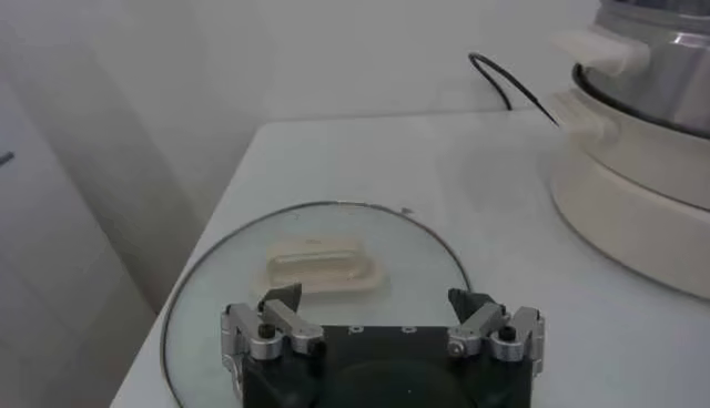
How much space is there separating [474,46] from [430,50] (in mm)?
70

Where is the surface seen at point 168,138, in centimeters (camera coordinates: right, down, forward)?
(-34.6, -12.4, 66.6)

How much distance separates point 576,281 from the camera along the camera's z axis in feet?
1.135

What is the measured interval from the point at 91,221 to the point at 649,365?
78.1cm

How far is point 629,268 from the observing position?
0.353 meters

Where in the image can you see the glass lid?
(223, 277)

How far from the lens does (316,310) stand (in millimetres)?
329

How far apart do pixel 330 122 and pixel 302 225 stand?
28.8 centimetres

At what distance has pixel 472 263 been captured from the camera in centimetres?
37.3

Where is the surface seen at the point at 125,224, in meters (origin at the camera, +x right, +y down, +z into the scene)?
(-0.492, 0.040, 0.772)

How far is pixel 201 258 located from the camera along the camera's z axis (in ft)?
1.277

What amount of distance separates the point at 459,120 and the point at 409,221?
300 mm

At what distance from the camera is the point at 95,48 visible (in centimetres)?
57.4

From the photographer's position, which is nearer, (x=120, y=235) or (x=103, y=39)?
(x=103, y=39)

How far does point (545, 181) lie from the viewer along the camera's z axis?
47.8 cm

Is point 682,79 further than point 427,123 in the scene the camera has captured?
No

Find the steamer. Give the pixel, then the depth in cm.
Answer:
(655, 167), 29.3 cm

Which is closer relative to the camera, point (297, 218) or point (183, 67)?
point (297, 218)

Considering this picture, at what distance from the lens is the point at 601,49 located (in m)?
0.277
